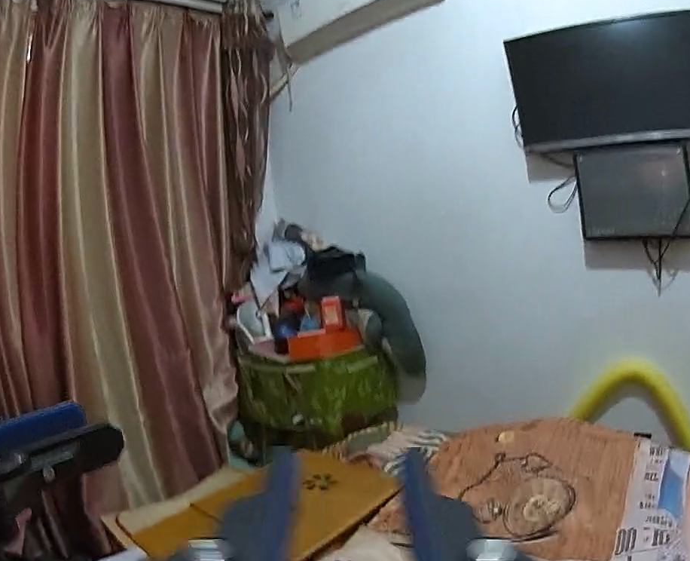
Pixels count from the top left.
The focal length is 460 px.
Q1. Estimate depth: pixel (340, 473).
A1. Roughly 1.0m.

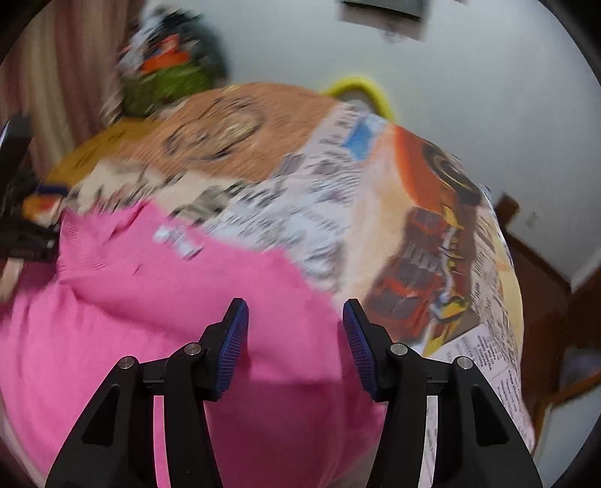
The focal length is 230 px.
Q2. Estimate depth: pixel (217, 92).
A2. Roughly 0.5m.

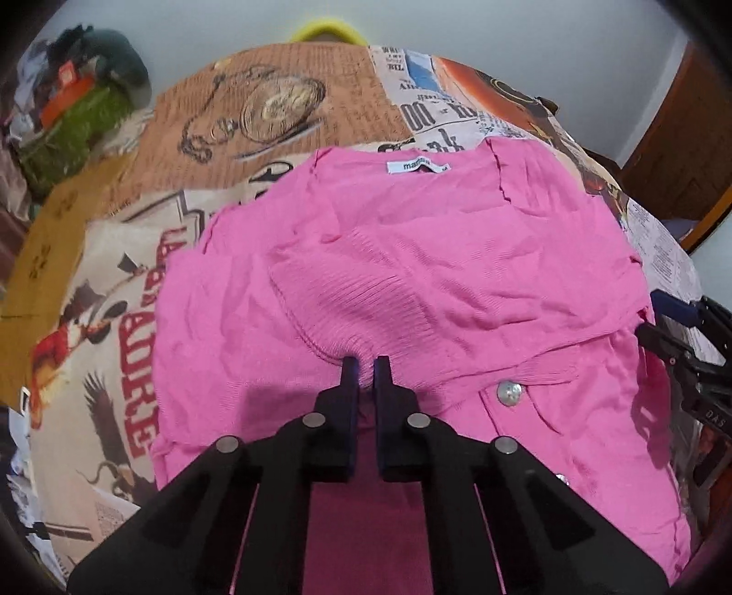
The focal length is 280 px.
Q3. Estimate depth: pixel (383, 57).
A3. Roughly 0.4m.

